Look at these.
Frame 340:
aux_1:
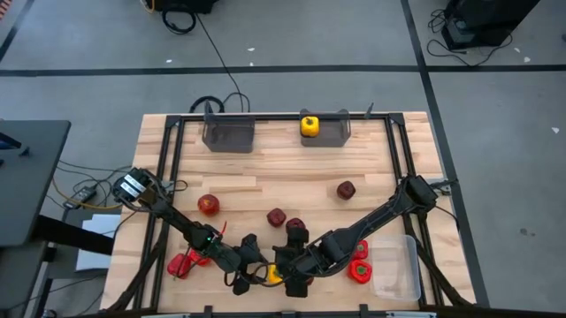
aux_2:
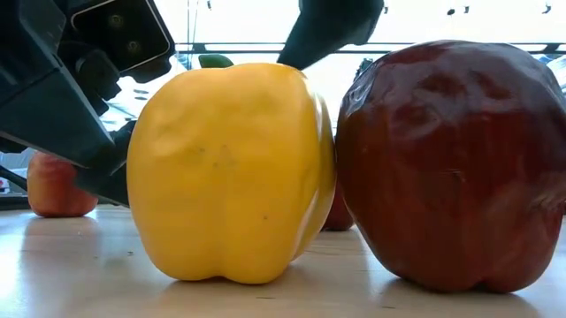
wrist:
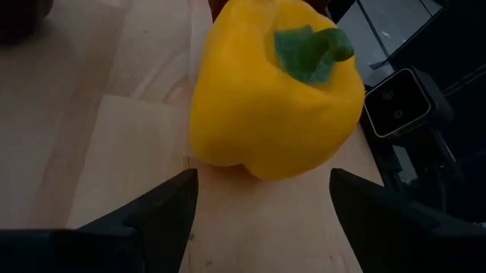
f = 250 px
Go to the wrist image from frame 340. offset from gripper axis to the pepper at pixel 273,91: 0.000 m right, then 0.041 m up
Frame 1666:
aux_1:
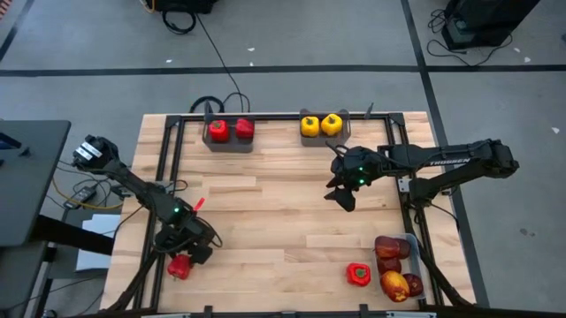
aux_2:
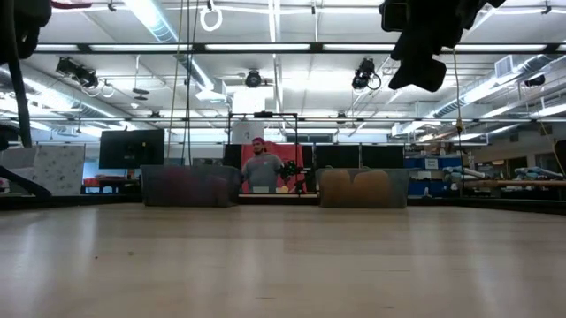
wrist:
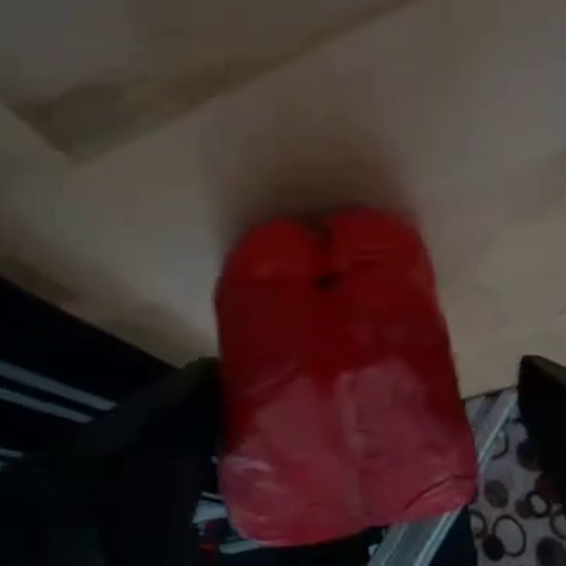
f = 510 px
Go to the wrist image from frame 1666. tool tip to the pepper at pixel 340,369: 0.018 m
